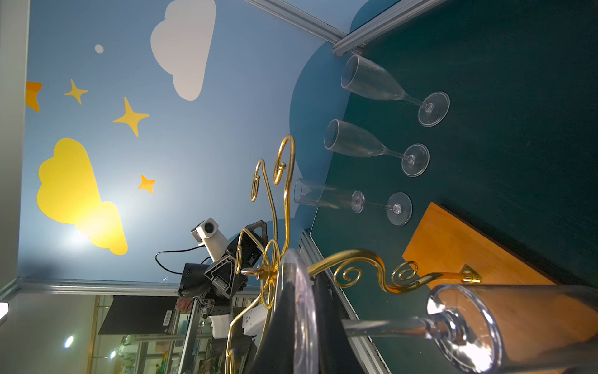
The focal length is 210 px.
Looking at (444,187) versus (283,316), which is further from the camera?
(444,187)

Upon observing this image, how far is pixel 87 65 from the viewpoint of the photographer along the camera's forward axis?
0.607 meters

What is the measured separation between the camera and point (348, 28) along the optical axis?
71.8cm

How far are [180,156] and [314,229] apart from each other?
556 mm

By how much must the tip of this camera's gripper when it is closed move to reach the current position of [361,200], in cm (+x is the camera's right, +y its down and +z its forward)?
(12.5, 0.5, 33.2)

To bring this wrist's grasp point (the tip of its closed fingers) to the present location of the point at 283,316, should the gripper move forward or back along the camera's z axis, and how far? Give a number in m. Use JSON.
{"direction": "back", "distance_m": 0.024}

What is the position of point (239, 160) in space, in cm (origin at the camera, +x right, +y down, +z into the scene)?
(-23.3, -3.5, 79.1)

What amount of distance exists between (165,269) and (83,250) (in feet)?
0.867

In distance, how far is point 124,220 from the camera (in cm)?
72.9

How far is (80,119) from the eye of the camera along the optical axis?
632mm

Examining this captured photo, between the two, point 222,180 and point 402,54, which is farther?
point 222,180

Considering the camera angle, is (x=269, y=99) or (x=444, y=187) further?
(x=269, y=99)

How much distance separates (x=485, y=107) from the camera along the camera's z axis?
34.7cm

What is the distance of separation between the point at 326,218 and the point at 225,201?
39.3 cm

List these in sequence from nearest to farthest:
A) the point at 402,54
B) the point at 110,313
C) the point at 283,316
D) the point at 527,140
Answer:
the point at 283,316
the point at 527,140
the point at 402,54
the point at 110,313

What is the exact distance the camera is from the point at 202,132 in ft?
2.405

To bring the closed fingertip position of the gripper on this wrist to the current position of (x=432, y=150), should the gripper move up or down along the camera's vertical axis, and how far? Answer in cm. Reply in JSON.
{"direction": "up", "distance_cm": 8.9}

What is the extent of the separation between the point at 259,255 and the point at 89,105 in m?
0.669

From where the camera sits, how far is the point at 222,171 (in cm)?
78.4

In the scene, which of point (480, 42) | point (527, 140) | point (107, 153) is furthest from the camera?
point (107, 153)

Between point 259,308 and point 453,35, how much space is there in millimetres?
820

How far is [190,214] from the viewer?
2.584 feet

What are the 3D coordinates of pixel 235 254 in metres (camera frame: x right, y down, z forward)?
(-0.119, 0.143, 0.382)

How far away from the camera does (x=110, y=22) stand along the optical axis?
0.599 m

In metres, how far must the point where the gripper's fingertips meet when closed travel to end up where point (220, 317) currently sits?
0.575

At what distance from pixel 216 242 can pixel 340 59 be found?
734 millimetres

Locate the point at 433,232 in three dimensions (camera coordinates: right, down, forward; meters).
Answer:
(0.231, 0.101, 0.366)
